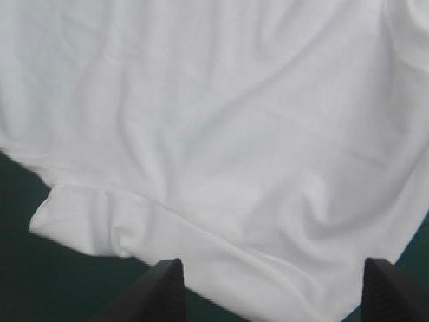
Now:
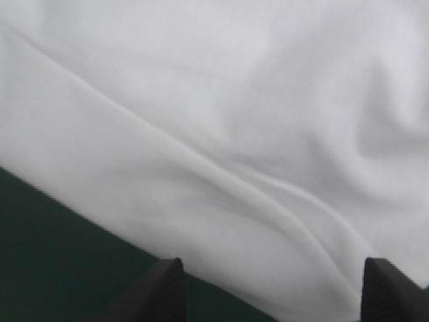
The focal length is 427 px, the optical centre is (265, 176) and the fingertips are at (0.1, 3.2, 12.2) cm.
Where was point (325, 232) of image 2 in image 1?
[299, 283]
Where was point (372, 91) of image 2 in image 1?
[306, 209]
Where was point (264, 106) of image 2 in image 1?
[258, 219]
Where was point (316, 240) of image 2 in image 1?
[295, 287]
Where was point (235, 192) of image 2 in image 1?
[250, 263]
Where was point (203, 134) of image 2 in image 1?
[233, 235]
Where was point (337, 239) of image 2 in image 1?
[306, 286]
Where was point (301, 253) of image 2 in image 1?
[288, 294]
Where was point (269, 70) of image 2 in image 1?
[259, 202]
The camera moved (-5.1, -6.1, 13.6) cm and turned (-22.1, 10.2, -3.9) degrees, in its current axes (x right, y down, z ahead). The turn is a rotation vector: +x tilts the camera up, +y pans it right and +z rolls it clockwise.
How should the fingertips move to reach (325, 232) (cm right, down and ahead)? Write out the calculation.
In image 1: (299, 283)
Lens distortion: small
With the camera's turn undone = (299, 283) rotated by (22.1, -10.2, 3.9) degrees = (220, 115)
Shift in y = 115 - 232 = -117 px
Pixels from centre = 115 - 176 = -61 px
Depth = (focal length * move down - pixels from centre * move ahead) / shift = (427 * (-6.1) - (-61) * 13.6) / (-117) = (-2604.7 - (-829.6)) / (-117) = -1775.1 / (-117) = 15.2 cm
Right of the camera = (x - centre x) * depth / focal length = (325 - 265) * 15.2 / 427 = 2.1 cm
Down from the camera = (y - centre y) * depth / focal length = (232 - 176) * 15.2 / 427 = 2.0 cm
From the fingertips = (right, down, depth) - fingertips = (2.1, 2.0, 15.2) - (0.1, 3.2, 12.2) = (2.0, -1.2, 3.0) cm
Between the fingers? no
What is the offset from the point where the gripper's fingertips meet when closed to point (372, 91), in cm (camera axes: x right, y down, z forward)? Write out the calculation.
In image 1: (306, 209)
Lens distortion: small
With the camera's turn undone = (306, 209) rotated by (22.1, -10.2, 3.9) degrees = (232, 40)
Shift in x = 232 - 372 = -140 px
Pixels from centre = 232 - 265 = -33 px
Depth = (focal length * move right - pixels from centre * move ahead) / shift = (427 * (-5.1) - (-33) * 13.6) / (-140) = (-2177.7 - (-448.8)) / (-140) = -1728.9 / (-140) = 12.3 cm
Right of the camera = (x - centre x) * depth / focal length = (372 - 265) * 12.3 / 427 = 3.1 cm
Down from the camera = (y - centre y) * depth / focal length = (91 - 176) * 12.3 / 427 = -2.4 cm
From the fingertips = (right, down, depth) - fingertips = (3.1, -2.4, 12.3) - (0.1, 3.2, 12.2) = (3.0, -5.6, 0.1) cm
Between the fingers? no
